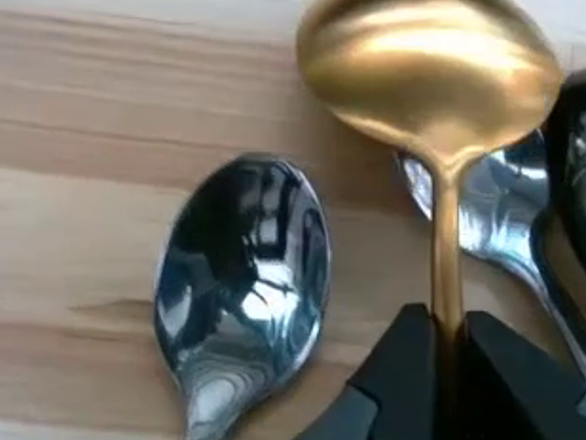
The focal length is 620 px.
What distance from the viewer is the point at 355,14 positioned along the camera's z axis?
0.116 metres

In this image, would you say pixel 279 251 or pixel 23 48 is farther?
pixel 23 48

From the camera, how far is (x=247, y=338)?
0.106 meters

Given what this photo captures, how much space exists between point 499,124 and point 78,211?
8.1 cm

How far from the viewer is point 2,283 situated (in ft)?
0.399

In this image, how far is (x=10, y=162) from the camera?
128mm

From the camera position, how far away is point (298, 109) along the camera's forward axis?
12.6 cm

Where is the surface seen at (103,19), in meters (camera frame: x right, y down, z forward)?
(-0.038, -0.041, 0.135)

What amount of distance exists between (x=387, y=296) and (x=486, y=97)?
4.1cm

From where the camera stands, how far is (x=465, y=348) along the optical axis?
91mm

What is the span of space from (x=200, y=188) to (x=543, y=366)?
6.7 centimetres

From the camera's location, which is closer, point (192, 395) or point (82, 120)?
point (192, 395)

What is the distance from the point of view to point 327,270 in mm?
111

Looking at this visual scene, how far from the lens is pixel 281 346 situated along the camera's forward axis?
106 mm

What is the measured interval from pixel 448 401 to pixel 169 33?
0.092 metres

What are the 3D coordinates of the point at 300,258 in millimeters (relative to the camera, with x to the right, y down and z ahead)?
(2, 7, 108)

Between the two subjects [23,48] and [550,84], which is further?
[23,48]
